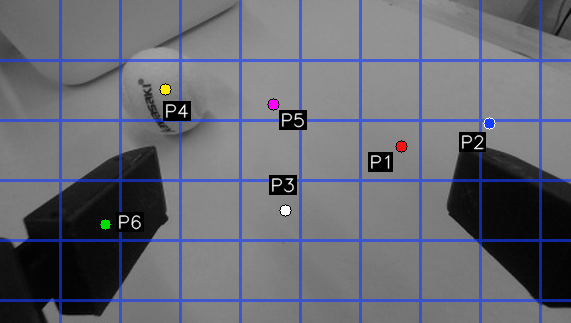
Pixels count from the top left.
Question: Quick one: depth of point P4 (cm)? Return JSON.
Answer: {"answer_cm": 20.4}

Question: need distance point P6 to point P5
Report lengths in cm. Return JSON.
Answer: {"answer_cm": 21.6}

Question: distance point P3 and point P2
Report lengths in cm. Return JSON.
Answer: {"answer_cm": 18.5}

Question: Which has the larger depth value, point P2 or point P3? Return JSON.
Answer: {"answer": "point P2"}

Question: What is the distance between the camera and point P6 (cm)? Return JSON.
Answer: {"answer_cm": 6.4}

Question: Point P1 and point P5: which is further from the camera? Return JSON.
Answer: {"answer": "point P5"}

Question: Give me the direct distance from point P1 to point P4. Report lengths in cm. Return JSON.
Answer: {"answer_cm": 18.3}

